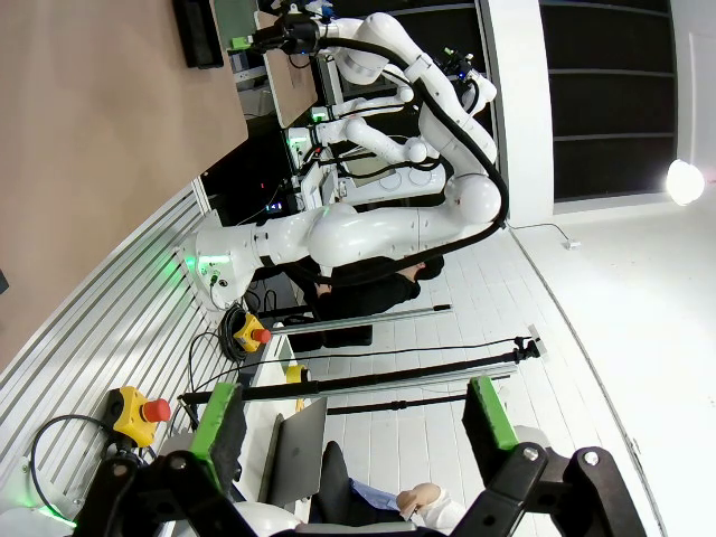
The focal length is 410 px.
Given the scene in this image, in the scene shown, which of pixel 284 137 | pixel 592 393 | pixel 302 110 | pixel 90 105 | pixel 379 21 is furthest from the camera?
pixel 592 393

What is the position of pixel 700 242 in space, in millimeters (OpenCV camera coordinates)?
(4338, -410, 3776)

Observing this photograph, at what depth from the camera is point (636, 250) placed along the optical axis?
13.157 feet

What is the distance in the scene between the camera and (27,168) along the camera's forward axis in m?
0.31

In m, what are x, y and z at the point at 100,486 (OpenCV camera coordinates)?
(-0.068, 0.056, 0.081)

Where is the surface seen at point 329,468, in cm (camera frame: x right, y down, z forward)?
(-12.1, 85.4, 164.8)

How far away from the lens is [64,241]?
1.203 feet

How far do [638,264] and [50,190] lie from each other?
489.5cm

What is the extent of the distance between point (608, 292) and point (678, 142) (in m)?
3.27

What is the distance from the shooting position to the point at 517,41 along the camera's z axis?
3825mm

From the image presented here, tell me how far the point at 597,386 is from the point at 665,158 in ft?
14.10

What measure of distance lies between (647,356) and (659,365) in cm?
14.6

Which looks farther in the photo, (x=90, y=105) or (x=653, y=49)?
(x=653, y=49)

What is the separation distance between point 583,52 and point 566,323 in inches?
136.83

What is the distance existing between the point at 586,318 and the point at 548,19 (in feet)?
11.62

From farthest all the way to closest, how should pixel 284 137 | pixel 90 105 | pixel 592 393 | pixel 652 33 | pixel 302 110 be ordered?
pixel 652 33, pixel 592 393, pixel 302 110, pixel 284 137, pixel 90 105

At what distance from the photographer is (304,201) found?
206.4 centimetres

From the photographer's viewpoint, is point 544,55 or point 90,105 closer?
point 90,105

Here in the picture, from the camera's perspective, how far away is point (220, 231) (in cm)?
94.0

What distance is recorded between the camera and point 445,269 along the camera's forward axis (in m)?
4.54

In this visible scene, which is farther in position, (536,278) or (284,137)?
(536,278)

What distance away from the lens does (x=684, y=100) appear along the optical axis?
4.00m

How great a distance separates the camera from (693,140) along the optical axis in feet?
13.43
